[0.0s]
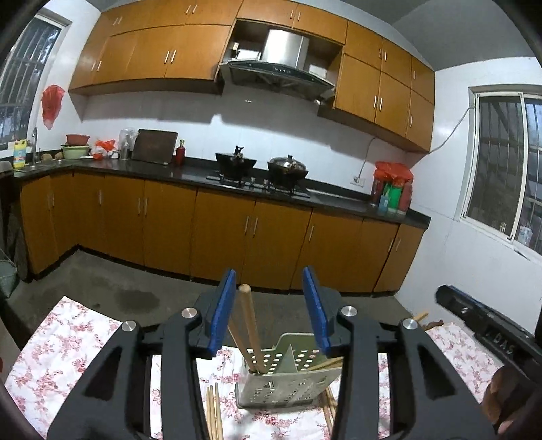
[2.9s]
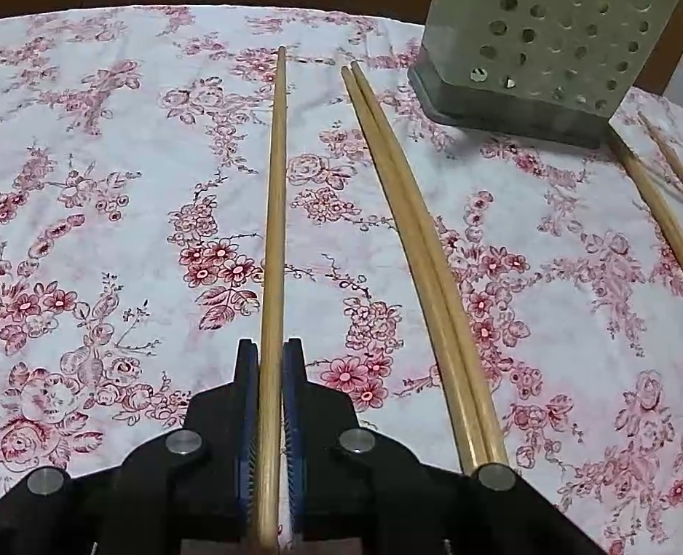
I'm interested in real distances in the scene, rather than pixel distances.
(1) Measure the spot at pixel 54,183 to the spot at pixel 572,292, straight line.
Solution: 0.2 m
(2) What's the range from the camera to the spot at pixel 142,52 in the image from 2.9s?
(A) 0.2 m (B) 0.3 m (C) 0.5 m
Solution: (A) 0.2 m
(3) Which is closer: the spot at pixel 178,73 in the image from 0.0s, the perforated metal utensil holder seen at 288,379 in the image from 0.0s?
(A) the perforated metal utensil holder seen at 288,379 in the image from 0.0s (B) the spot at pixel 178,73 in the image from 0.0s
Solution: (A) the perforated metal utensil holder seen at 288,379 in the image from 0.0s
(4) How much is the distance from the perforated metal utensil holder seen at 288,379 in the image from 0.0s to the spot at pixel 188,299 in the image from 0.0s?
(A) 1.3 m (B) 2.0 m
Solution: (A) 1.3 m
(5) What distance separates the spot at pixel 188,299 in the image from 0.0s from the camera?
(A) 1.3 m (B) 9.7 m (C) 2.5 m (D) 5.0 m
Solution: (A) 1.3 m
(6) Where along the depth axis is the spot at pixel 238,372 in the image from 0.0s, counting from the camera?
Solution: 0.3 m
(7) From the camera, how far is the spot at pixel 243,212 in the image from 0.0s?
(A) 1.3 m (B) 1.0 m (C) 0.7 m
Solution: (A) 1.3 m
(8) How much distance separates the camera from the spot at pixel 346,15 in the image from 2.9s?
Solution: 0.3 m
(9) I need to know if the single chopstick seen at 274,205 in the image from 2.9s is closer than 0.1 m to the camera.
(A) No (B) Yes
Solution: (A) No
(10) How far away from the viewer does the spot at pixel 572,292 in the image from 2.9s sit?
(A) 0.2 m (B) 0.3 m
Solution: (A) 0.2 m
